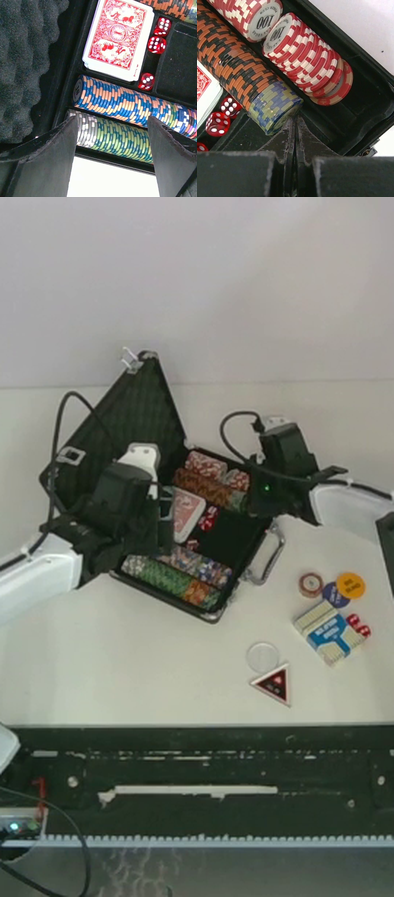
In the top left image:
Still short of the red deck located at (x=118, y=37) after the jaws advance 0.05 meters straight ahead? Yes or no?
Yes
